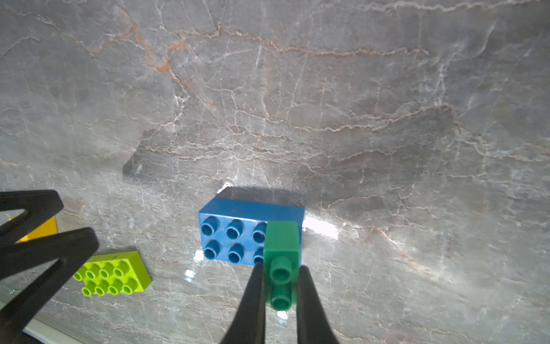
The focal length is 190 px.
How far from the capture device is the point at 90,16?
11.6cm

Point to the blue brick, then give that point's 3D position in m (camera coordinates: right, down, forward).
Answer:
[235, 235], at (-0.026, 0.038, 0.115)

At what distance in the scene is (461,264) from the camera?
11.5cm

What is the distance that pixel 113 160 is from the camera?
0.467ft

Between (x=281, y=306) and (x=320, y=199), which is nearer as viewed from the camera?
(x=281, y=306)

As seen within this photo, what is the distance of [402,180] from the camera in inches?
4.27

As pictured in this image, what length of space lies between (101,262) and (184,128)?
138mm

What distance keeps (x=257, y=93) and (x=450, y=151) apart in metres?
0.106

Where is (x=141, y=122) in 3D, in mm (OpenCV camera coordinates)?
(-93, -28, 129)

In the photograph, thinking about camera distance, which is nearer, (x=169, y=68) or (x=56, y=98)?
(x=169, y=68)

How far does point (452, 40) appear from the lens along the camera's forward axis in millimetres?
88

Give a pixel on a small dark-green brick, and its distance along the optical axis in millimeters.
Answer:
(281, 247), 93 millimeters

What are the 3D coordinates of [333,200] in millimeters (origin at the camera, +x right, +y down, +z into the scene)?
(33, 19, 119)

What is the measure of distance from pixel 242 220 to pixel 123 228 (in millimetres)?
120

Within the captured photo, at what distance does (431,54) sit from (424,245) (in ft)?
0.322

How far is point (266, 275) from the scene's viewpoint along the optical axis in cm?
9.3

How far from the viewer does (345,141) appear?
0.108m

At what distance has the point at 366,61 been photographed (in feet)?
0.316

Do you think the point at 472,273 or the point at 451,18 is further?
the point at 472,273
